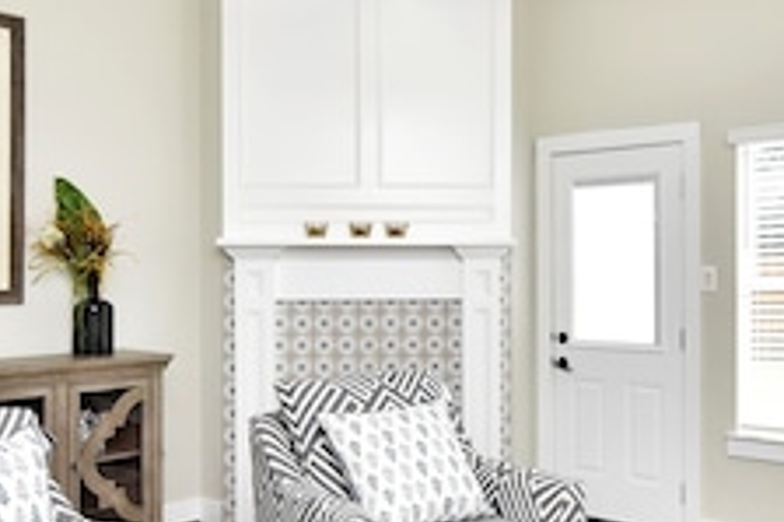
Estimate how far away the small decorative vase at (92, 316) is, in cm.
457.8
